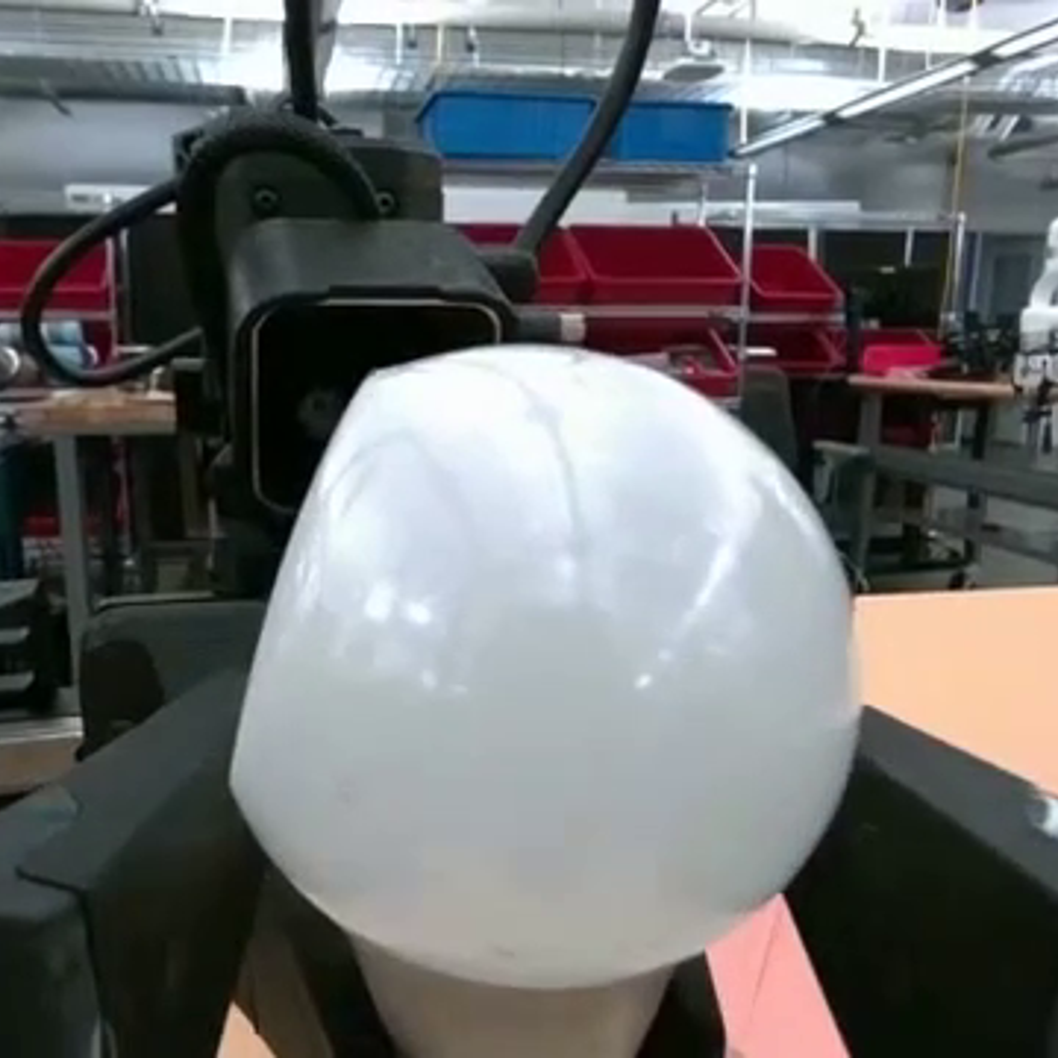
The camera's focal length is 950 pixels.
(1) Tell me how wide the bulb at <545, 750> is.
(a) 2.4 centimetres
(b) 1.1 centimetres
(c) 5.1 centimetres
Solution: c
